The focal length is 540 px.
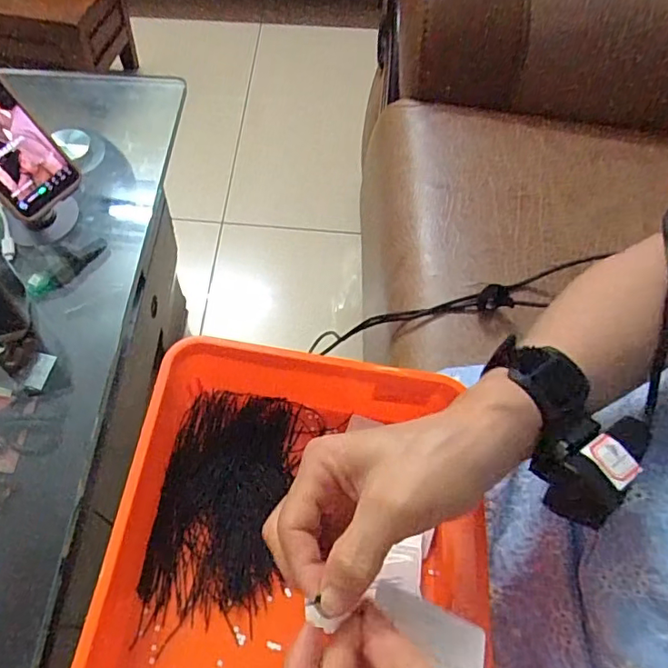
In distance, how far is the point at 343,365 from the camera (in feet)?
1.214

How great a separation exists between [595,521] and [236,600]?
0.704 ft

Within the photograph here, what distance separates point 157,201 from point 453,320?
1.454 ft

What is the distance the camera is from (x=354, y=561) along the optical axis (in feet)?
0.817

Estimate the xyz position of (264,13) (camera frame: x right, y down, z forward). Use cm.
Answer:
(-22.7, -101.5, 165.0)

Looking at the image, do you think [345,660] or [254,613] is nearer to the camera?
[345,660]

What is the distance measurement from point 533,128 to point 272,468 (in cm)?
65.9

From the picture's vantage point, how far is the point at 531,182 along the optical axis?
0.739 metres

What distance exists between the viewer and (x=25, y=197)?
1.564ft

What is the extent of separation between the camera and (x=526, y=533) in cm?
40.0

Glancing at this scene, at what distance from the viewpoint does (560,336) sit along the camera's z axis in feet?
1.111

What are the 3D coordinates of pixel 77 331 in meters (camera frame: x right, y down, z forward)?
(-0.346, -0.004, 0.679)

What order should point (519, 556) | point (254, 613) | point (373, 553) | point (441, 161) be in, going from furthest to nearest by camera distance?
point (441, 161), point (519, 556), point (254, 613), point (373, 553)

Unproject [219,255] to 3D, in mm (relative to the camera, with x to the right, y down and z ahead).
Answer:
(-291, -196, 1309)

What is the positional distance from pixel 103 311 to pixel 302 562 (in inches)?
21.82

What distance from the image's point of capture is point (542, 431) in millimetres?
307

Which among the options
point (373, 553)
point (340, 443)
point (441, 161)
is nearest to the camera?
point (373, 553)

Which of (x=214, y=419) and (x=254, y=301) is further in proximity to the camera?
(x=254, y=301)

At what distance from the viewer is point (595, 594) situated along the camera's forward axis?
0.346 metres

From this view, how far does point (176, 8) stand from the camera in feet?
5.606

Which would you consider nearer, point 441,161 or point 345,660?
point 345,660

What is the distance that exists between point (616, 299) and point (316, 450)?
20.3cm

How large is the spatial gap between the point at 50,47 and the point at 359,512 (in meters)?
1.645
